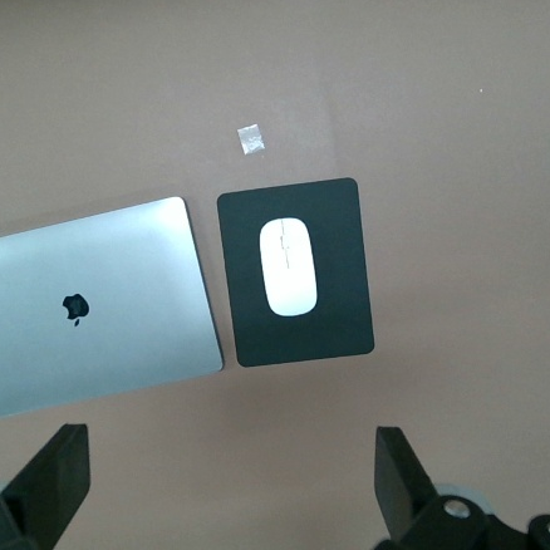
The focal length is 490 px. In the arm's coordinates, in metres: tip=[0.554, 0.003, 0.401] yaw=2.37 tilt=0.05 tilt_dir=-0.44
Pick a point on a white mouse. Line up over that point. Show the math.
White mouse: pixel (286, 254)
Where the gripper would land: (273, 270)
Error right in the picture ≈ 0.015 m
Error up in the picture ≈ 0.019 m
Picture right, in the arm's axes = (cos(yaw), sin(yaw)) = (cos(2.37), sin(2.37)) = (-0.717, 0.697)
Picture up, in the arm's axes = (-sin(yaw), cos(yaw)) = (-0.697, -0.717)
Move = error right · picture right + error up · picture up = 0.015 · (-0.717, 0.697) + 0.019 · (-0.697, -0.717) = (-0.024, -0.003) m
New position = tip + move = (0.554, 0.003) + (-0.024, -0.003) = (0.530, 0.000) m
Length of the move = √((-0.024)² + (-0.003)²) = 0.024 m
Lined up to begin with (within 0.02 m)? 0.024 ≥ 0.02, so no
